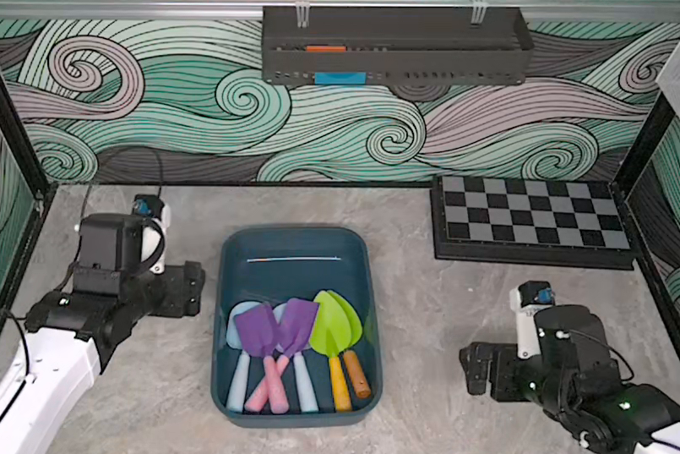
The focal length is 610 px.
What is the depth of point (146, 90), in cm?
111.7
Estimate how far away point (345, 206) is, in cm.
120.7
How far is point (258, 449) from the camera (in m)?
0.890
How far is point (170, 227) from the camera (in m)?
0.768
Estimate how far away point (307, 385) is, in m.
0.932
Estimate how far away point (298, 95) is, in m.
1.129
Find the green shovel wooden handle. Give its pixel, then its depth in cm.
(350, 313), 102.2 cm
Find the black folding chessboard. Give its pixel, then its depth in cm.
(561, 221), 112.5 cm
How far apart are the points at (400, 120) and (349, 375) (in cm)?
50.6
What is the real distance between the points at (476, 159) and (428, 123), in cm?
14.0
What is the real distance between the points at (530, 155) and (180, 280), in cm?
81.1
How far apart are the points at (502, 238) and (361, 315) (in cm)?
30.0
